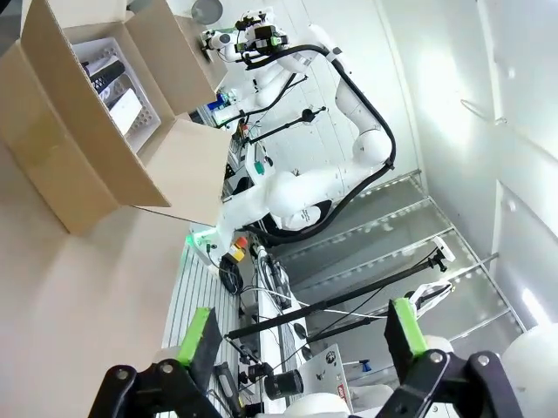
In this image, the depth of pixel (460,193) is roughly 302 centimetres.
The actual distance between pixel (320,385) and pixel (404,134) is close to 327 centimetres.
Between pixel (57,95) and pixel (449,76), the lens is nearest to pixel (57,95).
